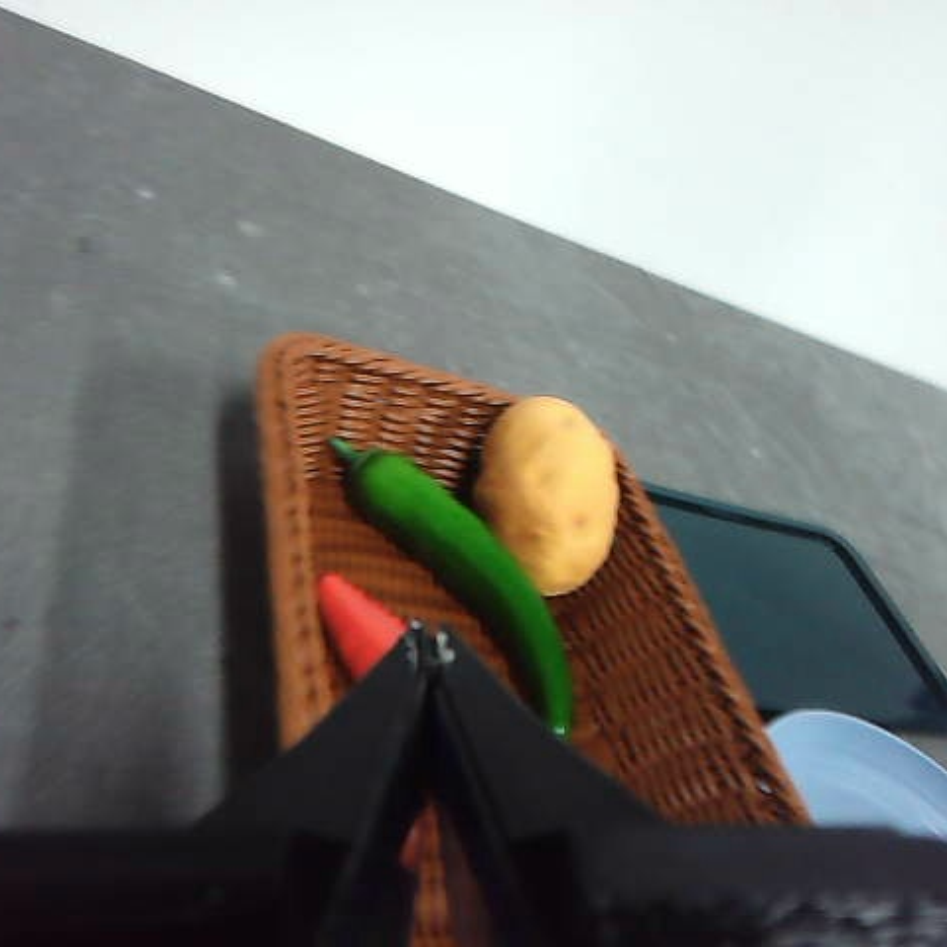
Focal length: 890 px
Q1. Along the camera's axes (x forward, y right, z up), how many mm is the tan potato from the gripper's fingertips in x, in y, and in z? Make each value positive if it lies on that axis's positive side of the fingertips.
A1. [255, 53, 18]

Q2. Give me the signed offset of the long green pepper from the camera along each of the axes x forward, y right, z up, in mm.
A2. [381, 15, -38]

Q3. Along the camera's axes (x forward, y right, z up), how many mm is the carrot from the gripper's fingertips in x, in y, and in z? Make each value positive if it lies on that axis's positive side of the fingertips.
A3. [198, -26, -28]

